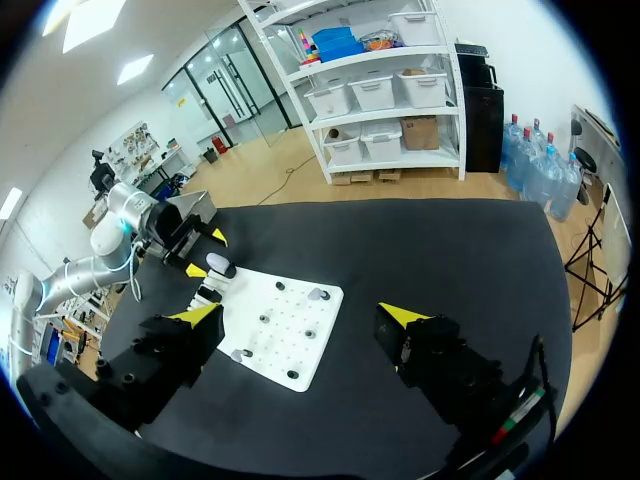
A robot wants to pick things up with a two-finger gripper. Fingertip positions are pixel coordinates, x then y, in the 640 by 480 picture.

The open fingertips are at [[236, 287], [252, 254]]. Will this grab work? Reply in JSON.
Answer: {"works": false, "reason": "misses"}

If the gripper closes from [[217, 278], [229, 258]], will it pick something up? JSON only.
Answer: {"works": true}

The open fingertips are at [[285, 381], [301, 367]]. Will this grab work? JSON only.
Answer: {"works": true}

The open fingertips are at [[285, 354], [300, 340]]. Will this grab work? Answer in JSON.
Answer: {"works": false, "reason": "misses"}

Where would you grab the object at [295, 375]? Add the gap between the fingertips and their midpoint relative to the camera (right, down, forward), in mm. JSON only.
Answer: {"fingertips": [[282, 385], [306, 364]], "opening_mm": 44, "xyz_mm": [-16, 181, 224]}

